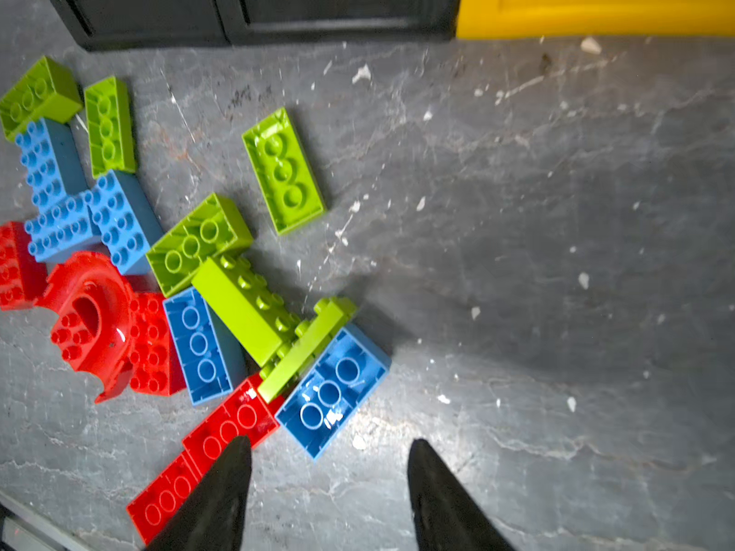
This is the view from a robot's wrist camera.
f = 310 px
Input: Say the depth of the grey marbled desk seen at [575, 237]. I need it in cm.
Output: 16.3 centimetres.
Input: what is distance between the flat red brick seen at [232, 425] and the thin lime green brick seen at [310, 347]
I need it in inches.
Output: 2.9 inches.
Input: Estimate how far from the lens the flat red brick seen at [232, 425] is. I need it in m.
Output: 0.176 metres.
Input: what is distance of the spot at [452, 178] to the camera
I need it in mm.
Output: 173 millimetres.
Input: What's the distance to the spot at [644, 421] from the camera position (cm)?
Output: 15.9 centimetres.
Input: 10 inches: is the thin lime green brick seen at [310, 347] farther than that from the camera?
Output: No.
